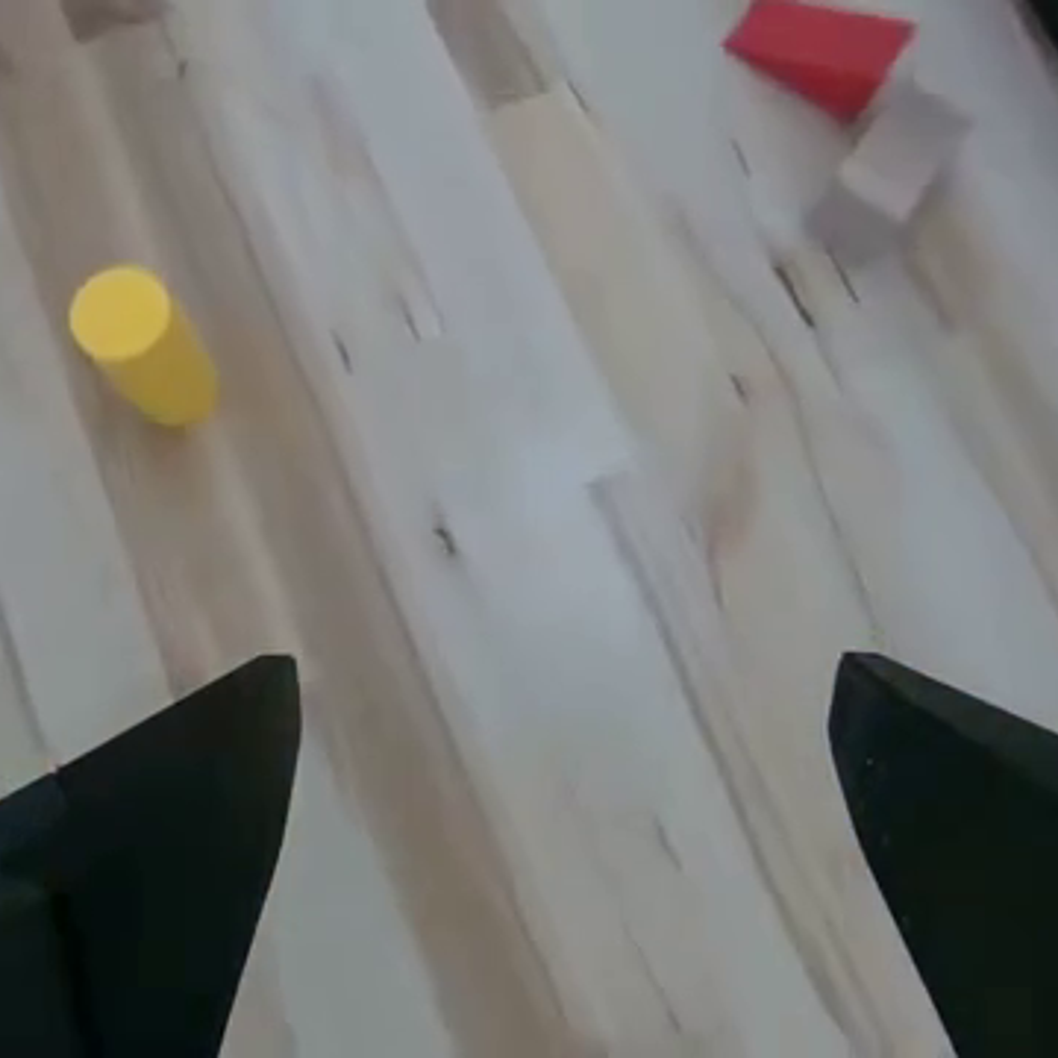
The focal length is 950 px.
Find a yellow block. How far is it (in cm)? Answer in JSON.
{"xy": [130, 327], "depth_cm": 27.5}
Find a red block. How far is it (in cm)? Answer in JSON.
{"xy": [830, 48], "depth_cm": 35.2}
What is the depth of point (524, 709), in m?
0.315
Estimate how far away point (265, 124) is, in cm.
35.8
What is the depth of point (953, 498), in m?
0.335
